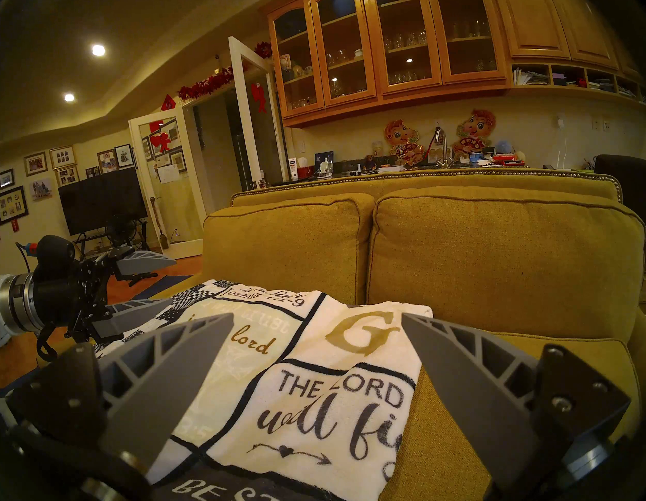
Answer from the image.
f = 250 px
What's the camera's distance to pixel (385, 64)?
About 1.57 m.
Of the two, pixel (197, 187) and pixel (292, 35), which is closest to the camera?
Pixel (292, 35).
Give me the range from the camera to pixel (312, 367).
About 0.37 m.
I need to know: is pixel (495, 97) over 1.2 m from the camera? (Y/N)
Y.
